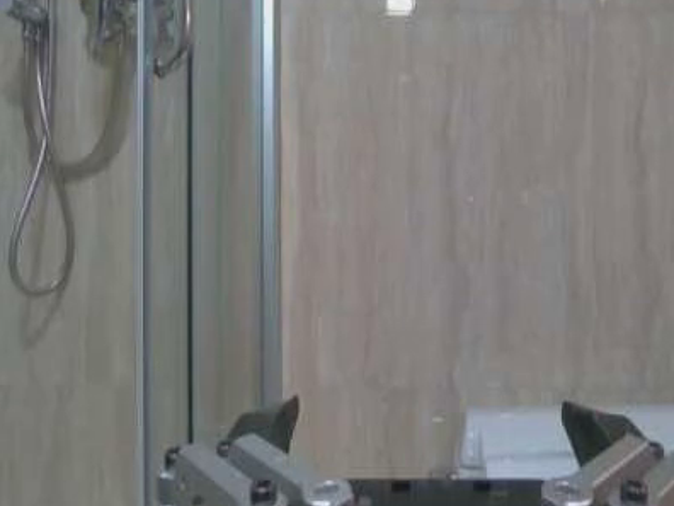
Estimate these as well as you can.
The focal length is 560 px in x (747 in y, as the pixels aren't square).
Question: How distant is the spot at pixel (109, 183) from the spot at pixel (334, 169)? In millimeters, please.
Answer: 449 millimeters.

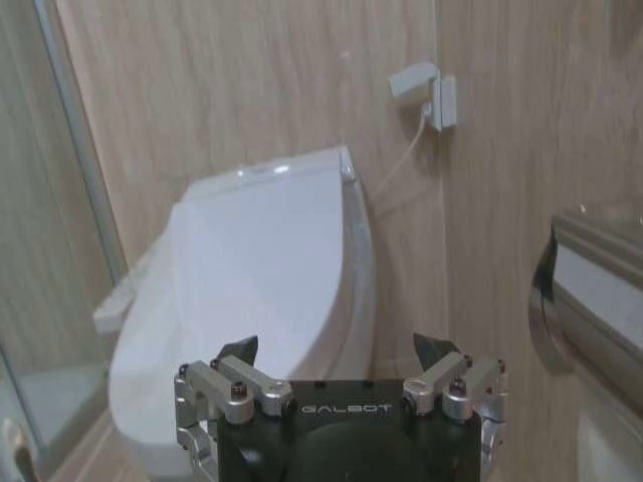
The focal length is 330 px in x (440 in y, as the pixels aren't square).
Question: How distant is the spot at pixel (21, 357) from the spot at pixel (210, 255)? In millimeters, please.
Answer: 616 millimeters.

